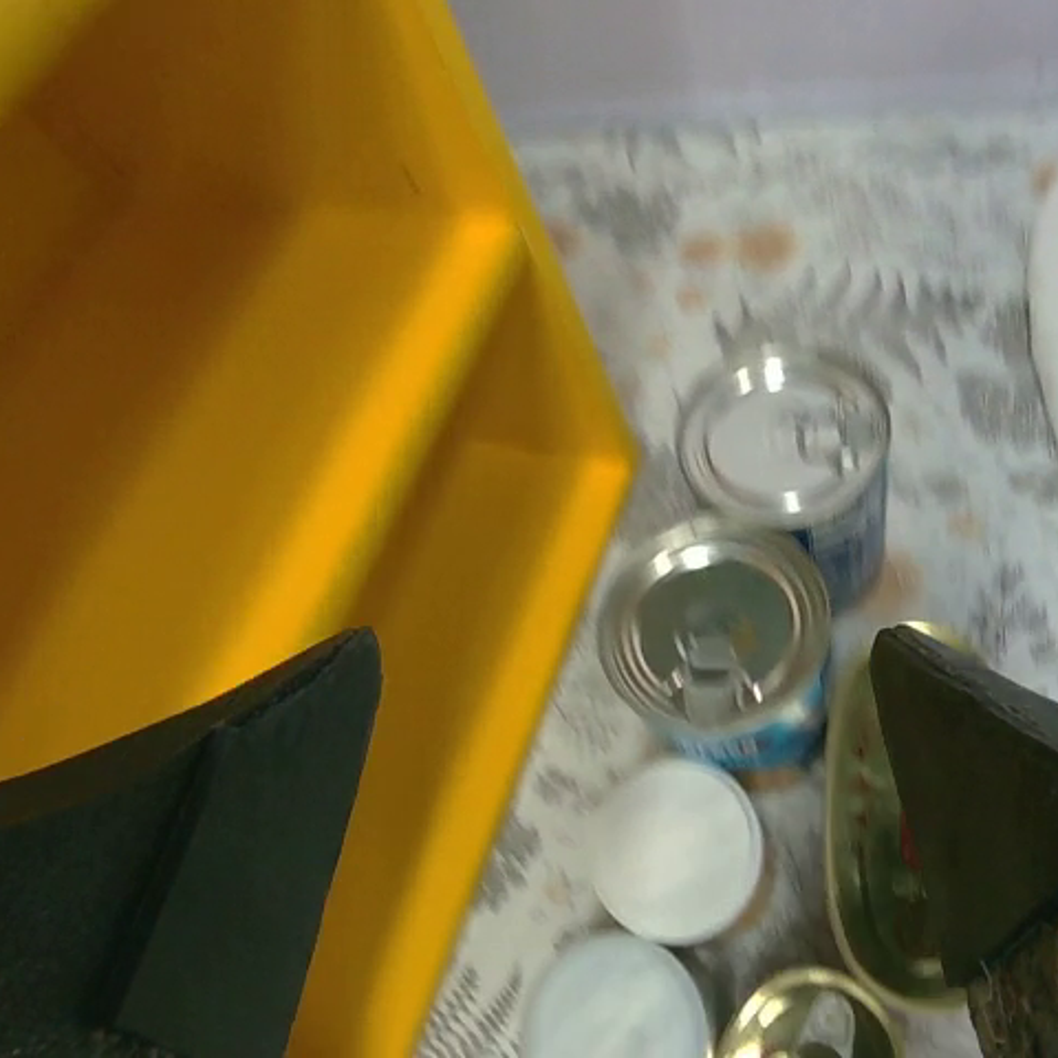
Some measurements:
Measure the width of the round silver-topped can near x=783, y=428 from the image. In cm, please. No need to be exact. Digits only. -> 10
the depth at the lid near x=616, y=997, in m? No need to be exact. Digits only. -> 0.30
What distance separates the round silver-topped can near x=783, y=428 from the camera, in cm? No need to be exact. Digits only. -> 35
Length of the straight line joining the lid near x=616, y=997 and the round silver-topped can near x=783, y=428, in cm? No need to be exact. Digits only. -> 22
